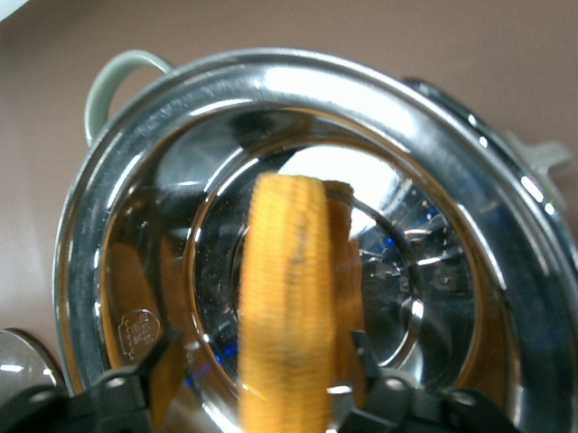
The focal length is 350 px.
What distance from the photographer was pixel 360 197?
0.227 meters

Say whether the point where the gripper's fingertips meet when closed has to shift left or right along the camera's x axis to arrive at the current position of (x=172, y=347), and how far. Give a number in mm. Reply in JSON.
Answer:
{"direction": "left", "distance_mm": 36}

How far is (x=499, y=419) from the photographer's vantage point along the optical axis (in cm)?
9.4

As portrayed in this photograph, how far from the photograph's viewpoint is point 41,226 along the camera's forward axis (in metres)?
0.418

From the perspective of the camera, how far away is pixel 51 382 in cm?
39.7

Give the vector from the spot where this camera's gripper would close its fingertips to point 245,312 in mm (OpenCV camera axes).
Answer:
(-11, -15, 3)

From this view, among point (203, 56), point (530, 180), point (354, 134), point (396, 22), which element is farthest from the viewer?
point (203, 56)

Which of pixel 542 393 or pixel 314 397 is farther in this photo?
pixel 314 397

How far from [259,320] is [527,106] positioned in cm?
19.8

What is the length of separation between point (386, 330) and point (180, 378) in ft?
0.452

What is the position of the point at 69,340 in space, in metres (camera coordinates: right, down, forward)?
(-0.123, 0.068, 0.191)

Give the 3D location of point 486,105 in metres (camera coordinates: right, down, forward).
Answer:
(0.121, -0.070, 0.215)

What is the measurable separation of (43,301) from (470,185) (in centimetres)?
49.2

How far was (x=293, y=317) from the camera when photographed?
159 mm

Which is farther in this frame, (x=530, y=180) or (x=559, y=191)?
(x=559, y=191)

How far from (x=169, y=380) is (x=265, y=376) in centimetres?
4.5

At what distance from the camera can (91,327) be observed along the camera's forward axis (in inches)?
7.53

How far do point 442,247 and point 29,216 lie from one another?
1.541 feet

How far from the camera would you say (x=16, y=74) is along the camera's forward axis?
0.422m

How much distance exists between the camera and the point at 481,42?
21.4 cm

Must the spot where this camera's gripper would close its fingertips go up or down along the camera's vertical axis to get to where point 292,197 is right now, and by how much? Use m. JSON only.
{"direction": "up", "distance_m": 0.070}

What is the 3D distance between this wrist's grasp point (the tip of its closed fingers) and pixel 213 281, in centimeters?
9.4

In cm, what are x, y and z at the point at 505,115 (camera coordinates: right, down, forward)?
(13.1, -6.2, 21.1)

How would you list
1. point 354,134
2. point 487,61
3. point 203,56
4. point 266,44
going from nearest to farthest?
point 354,134 < point 487,61 < point 266,44 < point 203,56

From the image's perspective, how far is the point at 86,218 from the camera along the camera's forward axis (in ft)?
0.593

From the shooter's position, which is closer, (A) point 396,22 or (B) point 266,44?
(A) point 396,22

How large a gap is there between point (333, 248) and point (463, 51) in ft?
0.495
